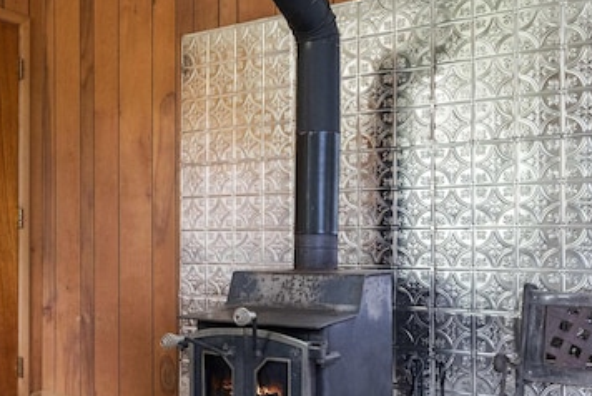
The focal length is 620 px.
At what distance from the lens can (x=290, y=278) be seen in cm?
204

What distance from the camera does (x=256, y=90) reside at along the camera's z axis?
2.87 meters

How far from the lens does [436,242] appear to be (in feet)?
7.87

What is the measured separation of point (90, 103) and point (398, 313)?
6.67ft

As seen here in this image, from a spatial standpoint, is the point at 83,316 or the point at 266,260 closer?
the point at 266,260

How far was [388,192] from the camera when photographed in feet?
8.22

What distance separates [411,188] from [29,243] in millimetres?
2214

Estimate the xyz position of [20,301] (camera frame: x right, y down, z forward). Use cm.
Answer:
(-153, 58, 341)

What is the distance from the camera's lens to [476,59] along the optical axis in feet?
7.82

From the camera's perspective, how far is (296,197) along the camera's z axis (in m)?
2.25

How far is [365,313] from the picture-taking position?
1.97 meters

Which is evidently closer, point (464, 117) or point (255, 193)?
point (464, 117)

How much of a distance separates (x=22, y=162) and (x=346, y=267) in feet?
6.60

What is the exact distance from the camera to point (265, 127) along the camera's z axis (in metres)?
2.83

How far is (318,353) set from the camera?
1723mm

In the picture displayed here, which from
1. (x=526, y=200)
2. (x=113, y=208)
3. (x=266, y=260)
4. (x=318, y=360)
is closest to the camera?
(x=318, y=360)

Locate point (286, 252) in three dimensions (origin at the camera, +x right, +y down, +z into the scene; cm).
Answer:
(-4, 24, 273)

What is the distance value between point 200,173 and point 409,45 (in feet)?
3.72

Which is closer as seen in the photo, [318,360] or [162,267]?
[318,360]

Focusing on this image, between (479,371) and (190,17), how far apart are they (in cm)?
211

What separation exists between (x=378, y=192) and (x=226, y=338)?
960mm

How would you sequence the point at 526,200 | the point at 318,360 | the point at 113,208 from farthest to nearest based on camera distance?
the point at 113,208 → the point at 526,200 → the point at 318,360

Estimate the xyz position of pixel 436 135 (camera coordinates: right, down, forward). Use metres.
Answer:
(0.54, -0.24, 2.43)
